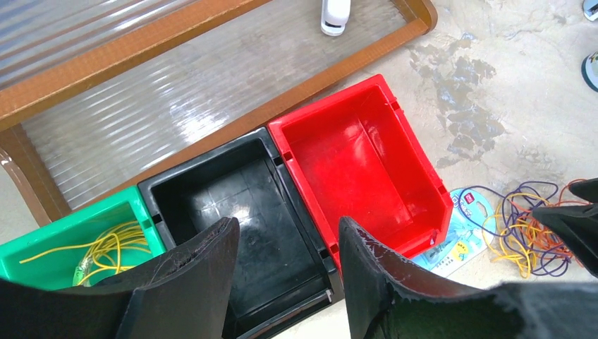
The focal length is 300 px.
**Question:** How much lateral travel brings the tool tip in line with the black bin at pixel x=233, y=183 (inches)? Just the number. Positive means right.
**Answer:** -2.7

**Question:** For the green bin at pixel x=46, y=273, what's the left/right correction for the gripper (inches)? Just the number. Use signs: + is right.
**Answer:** -8.6

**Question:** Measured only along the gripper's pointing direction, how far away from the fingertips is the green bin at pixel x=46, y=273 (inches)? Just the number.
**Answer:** 1.2

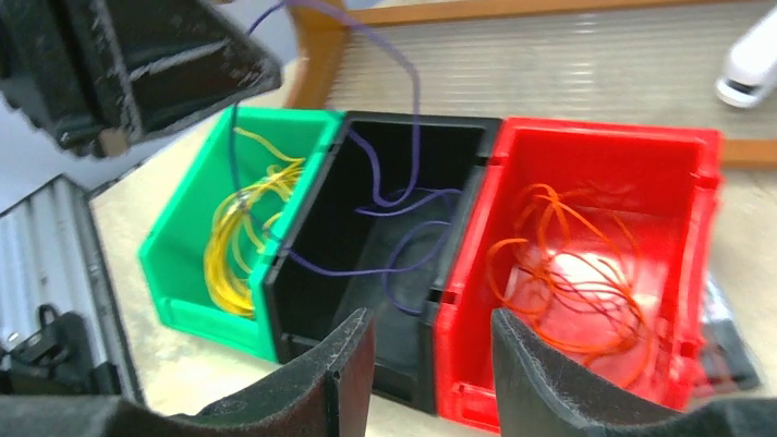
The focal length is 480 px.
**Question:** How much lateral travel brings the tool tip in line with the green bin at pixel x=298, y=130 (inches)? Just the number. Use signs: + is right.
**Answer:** -4.2

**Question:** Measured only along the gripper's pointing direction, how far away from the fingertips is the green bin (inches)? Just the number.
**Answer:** 9.1

